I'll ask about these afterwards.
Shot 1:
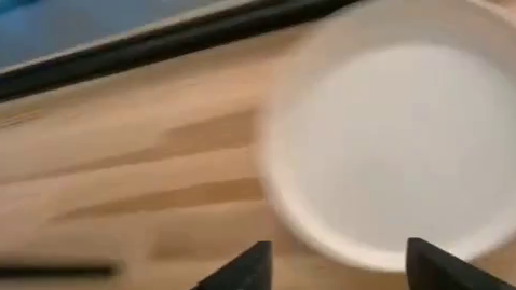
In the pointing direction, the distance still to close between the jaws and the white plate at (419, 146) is 12.1 centimetres.
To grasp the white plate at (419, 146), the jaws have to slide right.
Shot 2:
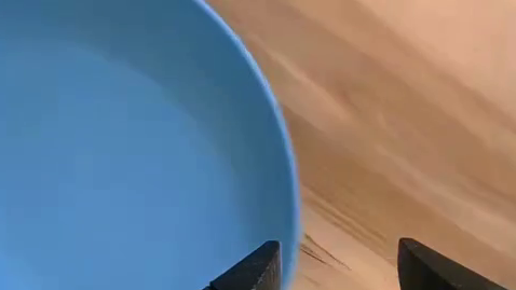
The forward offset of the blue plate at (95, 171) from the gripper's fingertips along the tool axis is 7.5 centimetres.
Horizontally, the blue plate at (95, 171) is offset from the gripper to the left.
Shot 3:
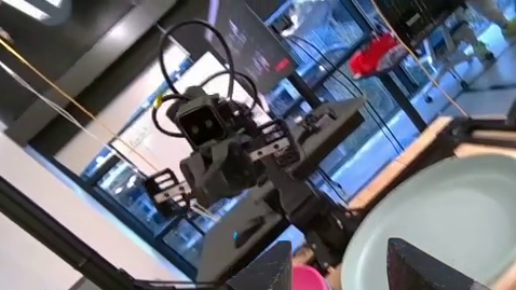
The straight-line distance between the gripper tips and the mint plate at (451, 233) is 22.8 centimetres.
